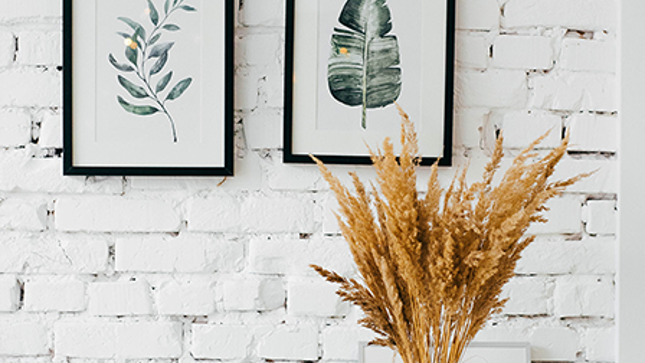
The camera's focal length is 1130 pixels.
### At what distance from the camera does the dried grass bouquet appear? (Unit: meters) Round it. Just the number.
1.8

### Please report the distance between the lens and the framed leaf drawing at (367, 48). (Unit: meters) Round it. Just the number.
2.1

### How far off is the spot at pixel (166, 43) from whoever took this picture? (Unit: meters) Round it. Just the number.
2.1

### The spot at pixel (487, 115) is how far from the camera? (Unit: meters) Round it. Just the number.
2.1

